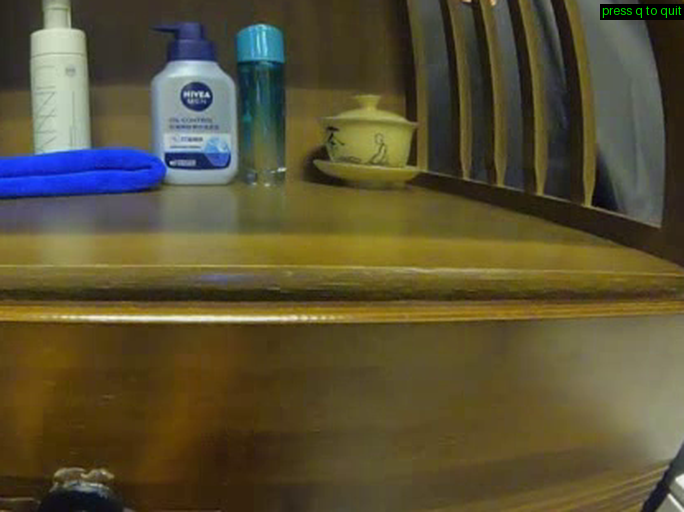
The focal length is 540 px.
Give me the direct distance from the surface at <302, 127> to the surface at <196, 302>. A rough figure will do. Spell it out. thirty-eight centimetres
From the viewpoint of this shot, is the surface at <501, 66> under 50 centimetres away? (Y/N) Y
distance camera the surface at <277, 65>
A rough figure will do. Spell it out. thirty-nine centimetres
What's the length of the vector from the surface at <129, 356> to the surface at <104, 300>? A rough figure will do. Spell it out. two centimetres
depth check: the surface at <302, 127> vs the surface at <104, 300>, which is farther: the surface at <302, 127>
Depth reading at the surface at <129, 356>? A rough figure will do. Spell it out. fourteen centimetres
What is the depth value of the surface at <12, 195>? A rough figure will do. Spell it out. twenty-seven centimetres
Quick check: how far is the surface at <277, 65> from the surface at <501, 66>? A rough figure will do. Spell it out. seventeen centimetres
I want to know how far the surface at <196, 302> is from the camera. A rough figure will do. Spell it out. fifteen centimetres
